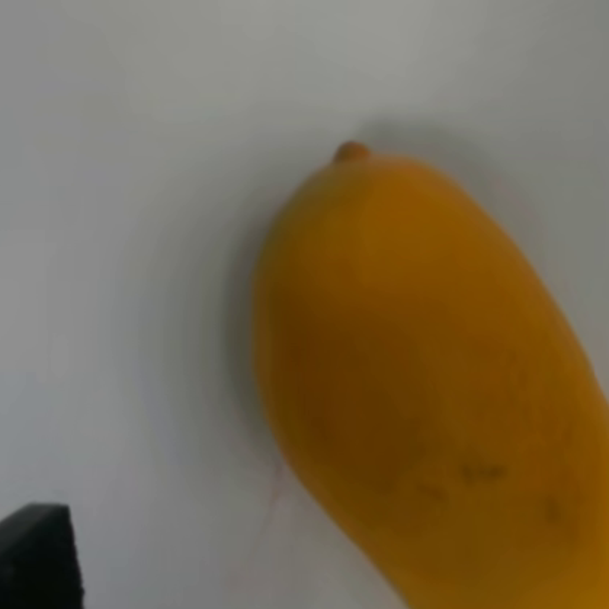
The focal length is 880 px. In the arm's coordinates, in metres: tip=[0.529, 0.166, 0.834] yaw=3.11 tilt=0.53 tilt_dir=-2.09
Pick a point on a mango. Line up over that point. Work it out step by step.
Mango: at (438, 423)
Spot straight below the gripper: (337, 519)
Offset right in the picture ≈ 0.014 m
Offset up in the picture ≈ 0.018 m
Picture right, in the arm's axes = (cos(yaw), sin(yaw)) = (cos(3.11), sin(3.11)) = (-1.000, 0.032)
Picture up, in the arm's axes = (-sin(yaw), cos(yaw)) = (-0.032, -1.000)
Move = offset right × picture right + offset up × picture up = 0.014 × (-1.000, 0.032) + 0.018 × (-0.032, -1.000) = (-0.015, -0.018) m
Goal = tip + move = (0.529, 0.166) + (-0.015, -0.018) = (0.514, 0.148) m
Distance to move = √((-0.015)² + (-0.018)²) = 0.023 m
Lined up to begin with (within 0.02 m)? 0.023 ≥ 0.02, so no
